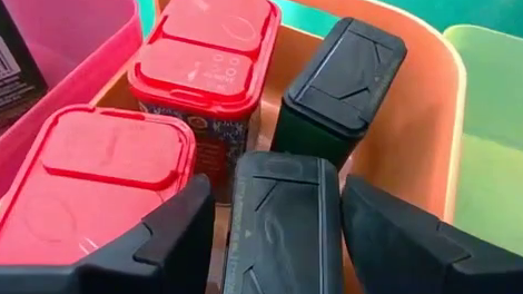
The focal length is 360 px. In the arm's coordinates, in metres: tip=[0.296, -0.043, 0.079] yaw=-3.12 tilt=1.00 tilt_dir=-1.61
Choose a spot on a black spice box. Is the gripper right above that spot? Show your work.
Black spice box: at (278, 228)
Going straight down, the gripper lands at: (276, 194)
Offset right in the image ≈ -0.001 m
Offset up in the image ≈ -0.014 m
Image right, in the arm's axes = (cos(yaw), sin(yaw)) = (cos(-3.12), sin(-3.12)) = (-1.000, -0.022)
Image up, in the arm's axes = (-sin(yaw), cos(yaw)) = (0.022, -1.000)
Move = offset right · image right + offset up · image up = -0.001 · (-1.000, -0.022) + (-0.014) · (0.022, -1.000) = (0.001, 0.014) m
Target = tip + move = (0.296, -0.043) + (0.001, 0.014) = (0.297, -0.029) m
Distance to move = √(0.001² + 0.014²) = 0.014 m
Lined up (within 0.02 m)? 0.014 < 0.02, so yes
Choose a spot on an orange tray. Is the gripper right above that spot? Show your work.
Orange tray: at (440, 74)
Going straight down, the gripper lands at: (276, 194)
Offset right in the image ≈ 0.070 m
Offset up in the image ≈ 0.056 m
Image right, in the arm's axes = (cos(yaw), sin(yaw)) = (cos(-3.12), sin(-3.12)) = (-1.000, -0.022)
Image up, in the arm's axes = (-sin(yaw), cos(yaw)) = (0.022, -1.000)
Move = offset right · image right + offset up · image up = 0.070 · (-1.000, -0.022) + 0.056 · (0.022, -1.000) = (-0.069, -0.058) m
Target = tip + move = (0.296, -0.043) + (-0.069, -0.058) = (0.227, -0.101) m
Distance to move = √((-0.069)² + (-0.058)²) = 0.090 m
Lined up (within 0.02 m)? 0.090 ≥ 0.02, so no
